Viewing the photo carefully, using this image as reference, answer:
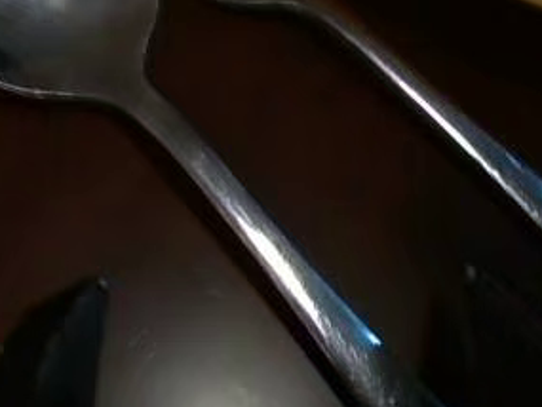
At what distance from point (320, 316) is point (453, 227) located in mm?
26

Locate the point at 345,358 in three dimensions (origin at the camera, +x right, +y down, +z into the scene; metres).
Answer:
(0.010, 0.021, 0.107)

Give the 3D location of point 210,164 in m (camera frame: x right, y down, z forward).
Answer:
(-0.009, -0.006, 0.118)

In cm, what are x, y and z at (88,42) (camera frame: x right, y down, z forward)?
(-2.8, -2.5, 11.9)

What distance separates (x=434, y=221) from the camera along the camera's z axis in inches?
4.69

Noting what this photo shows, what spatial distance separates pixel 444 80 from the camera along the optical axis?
0.131m

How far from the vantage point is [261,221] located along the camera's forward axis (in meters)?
0.113

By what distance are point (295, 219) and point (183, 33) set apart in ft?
0.117

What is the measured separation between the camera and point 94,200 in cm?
11.8

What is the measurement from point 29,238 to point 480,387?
0.067m

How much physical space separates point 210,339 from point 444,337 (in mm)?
33

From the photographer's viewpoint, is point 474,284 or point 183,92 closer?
point 474,284

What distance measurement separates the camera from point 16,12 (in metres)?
0.119

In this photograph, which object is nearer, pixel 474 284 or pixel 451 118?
pixel 474 284

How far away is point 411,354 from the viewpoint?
4.21 inches

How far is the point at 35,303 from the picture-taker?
0.368ft

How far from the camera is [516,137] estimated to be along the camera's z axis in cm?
12.7

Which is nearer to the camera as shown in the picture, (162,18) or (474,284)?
(474,284)

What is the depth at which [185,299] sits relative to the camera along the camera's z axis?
11.3cm

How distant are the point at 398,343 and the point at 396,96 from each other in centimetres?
4.0
